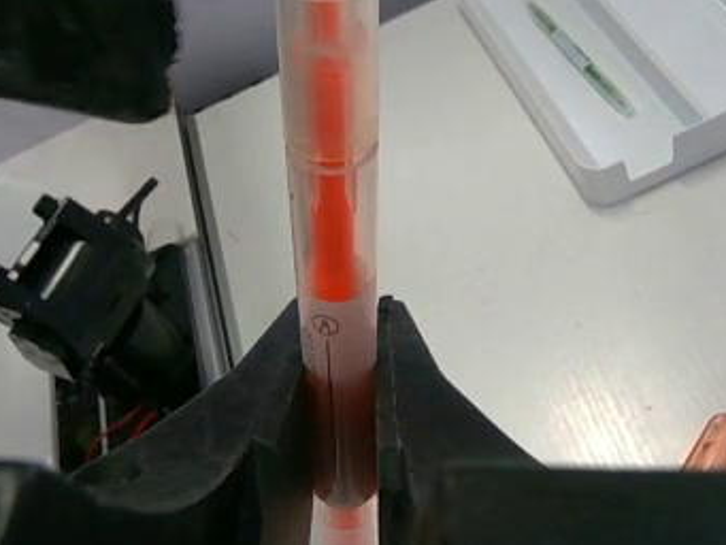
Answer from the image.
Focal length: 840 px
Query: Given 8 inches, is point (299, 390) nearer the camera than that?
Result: yes
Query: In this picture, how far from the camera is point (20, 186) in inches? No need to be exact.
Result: 18 inches
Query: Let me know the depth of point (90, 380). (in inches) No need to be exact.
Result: 21 inches
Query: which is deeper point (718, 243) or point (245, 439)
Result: point (718, 243)
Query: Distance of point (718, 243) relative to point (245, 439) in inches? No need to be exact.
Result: 18 inches
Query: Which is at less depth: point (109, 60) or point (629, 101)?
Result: point (109, 60)
